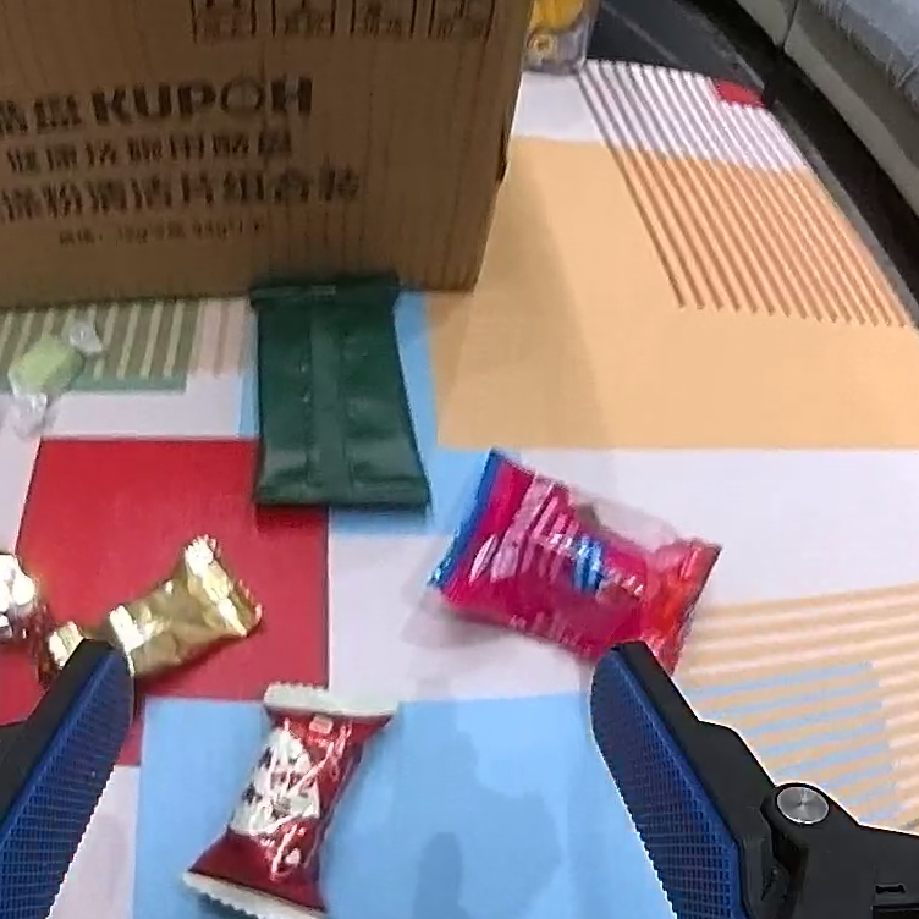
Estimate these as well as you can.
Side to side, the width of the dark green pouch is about 5 cm.
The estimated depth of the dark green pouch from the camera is 24 cm.
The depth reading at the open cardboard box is 19 cm.
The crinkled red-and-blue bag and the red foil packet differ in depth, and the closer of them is the red foil packet.
